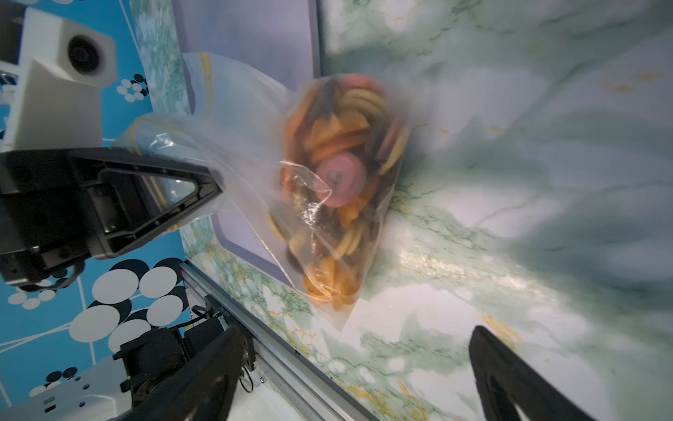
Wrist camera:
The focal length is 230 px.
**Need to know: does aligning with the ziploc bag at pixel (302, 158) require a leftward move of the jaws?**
yes

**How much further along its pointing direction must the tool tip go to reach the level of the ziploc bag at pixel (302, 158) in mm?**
~73 mm

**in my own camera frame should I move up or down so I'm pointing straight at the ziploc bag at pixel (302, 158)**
up

